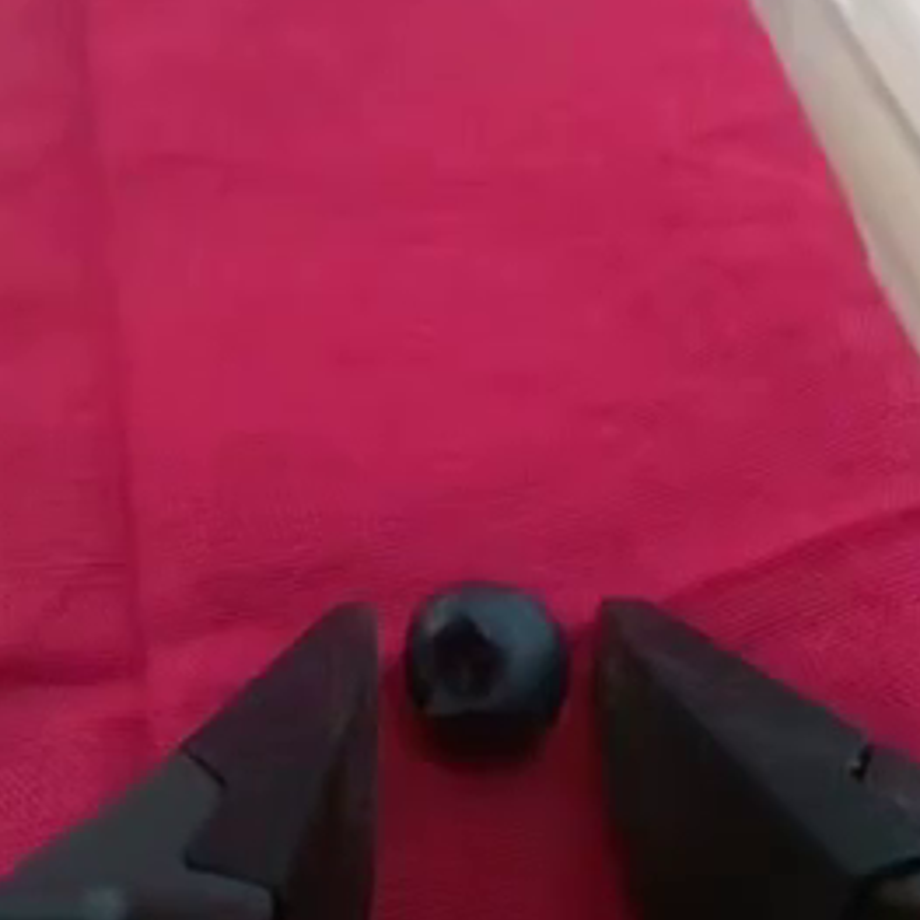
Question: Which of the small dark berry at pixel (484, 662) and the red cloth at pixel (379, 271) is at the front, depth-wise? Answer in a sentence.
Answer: The small dark berry is closest.

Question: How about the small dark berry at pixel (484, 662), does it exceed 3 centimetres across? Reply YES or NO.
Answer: NO.

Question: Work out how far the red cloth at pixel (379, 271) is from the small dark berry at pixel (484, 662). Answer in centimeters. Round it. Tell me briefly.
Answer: Just about 5 centimetres.

